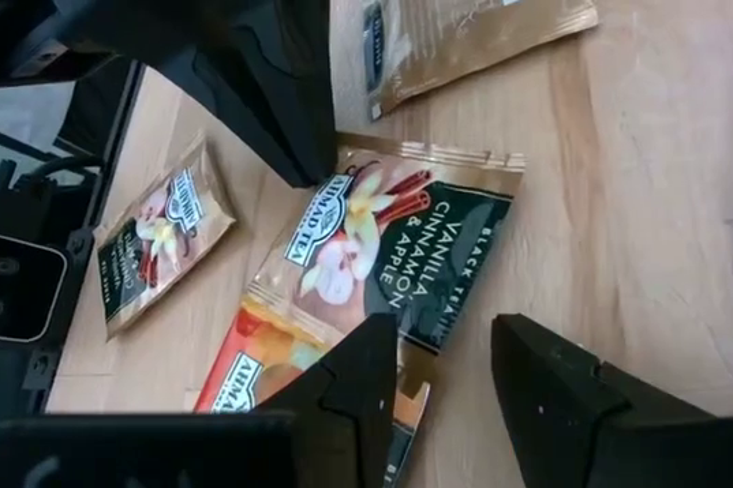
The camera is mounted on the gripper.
Can you tell me how I should move the hand, sideways, vertically and forward or back, to get to the dark green label seen at column 434, row 246? Use mm.
Answer:
left: 1, then up: 13, then forward: 20
In the eye-in-hand camera, how far vertically is the brown packet seen at column 434, row 40 from the gripper's approach line? Use mm.
Answer:
up: 69
Compute the distance along the gripper's forward axis from the finger tips to the brown packet seen at column 434, row 40. Use mm. Leave out the unit.
Answer:
68
